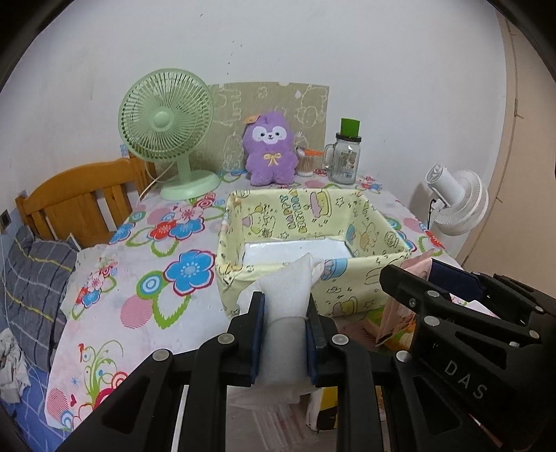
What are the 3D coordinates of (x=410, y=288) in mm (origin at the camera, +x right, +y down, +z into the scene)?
(74, 26, 103)

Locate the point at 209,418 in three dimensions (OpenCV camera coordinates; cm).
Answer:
(-1.8, 4.4, 3.8)

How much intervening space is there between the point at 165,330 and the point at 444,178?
0.864 m

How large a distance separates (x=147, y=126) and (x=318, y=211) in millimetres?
378

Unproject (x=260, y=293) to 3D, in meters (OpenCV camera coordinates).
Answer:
(-0.010, 0.027, 0.111)

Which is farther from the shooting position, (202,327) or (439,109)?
(439,109)

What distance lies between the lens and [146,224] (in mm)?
403

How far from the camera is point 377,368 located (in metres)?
0.061

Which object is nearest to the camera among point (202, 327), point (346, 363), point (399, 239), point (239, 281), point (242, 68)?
point (346, 363)

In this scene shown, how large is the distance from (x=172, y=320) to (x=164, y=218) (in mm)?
264

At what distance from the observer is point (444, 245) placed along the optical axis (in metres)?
1.029

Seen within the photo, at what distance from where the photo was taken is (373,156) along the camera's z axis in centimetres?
67.1

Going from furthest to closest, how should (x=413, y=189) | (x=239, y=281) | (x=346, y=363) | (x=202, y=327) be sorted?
1. (x=413, y=189)
2. (x=202, y=327)
3. (x=239, y=281)
4. (x=346, y=363)

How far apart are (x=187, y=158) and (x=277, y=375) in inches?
21.65

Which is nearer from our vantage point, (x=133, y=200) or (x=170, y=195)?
(x=170, y=195)

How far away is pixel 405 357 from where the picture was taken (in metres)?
0.061

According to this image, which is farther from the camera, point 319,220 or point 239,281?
point 319,220

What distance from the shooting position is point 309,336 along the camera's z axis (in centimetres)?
8.2

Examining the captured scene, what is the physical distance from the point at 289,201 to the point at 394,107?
0.623 meters

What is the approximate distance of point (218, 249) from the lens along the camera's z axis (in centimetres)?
19.3

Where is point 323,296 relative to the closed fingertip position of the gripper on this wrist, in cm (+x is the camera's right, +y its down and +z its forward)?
(4.3, 1.9, 7.5)

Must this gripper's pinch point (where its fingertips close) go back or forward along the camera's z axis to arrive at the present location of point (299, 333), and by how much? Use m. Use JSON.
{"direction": "back", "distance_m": 0.044}

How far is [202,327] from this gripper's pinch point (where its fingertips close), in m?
0.152

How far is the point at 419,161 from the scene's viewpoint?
2.274ft

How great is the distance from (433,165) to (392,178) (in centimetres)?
23.7

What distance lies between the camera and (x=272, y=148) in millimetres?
510

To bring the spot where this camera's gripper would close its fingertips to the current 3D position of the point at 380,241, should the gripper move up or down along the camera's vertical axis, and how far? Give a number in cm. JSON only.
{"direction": "up", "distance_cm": 3.6}
